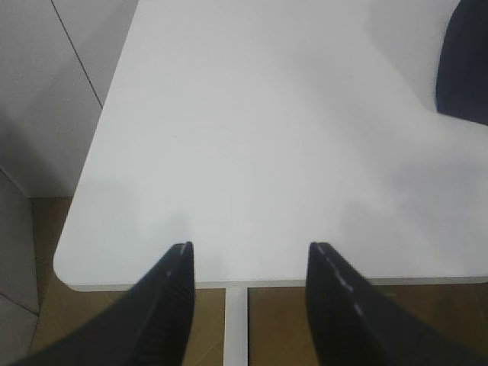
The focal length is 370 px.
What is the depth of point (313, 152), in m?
0.40
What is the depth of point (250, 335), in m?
1.06
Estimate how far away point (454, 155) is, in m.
0.39
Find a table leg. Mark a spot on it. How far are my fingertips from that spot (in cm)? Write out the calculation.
Where the fingertips would meet: at (252, 281), depth ≈ 12.0 cm
Table leg: at (237, 329), depth ≈ 98.4 cm
Ahead = object depth - fingertip depth = 98.4 - 12.0 = 86.4 cm
Right of the fingertips ≈ -1.9 cm
Down from the fingertips ≈ 37.7 cm
Straight-line distance = √(ahead² + right² + down²) = √(86.4² + (-1.9)² + 37.7²) = 94.3 cm
